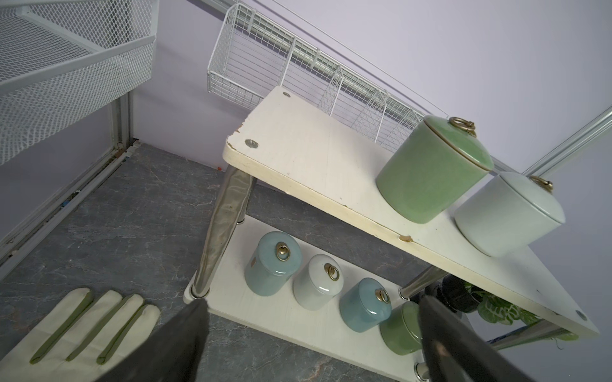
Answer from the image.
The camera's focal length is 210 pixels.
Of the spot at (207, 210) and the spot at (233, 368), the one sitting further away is the spot at (207, 210).
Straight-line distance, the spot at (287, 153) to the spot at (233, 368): 36.2 cm.
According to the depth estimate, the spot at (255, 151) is 18.7 cm from the camera.
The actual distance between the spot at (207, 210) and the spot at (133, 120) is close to 30.2 cm.
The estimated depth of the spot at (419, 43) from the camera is 48.1 cm.
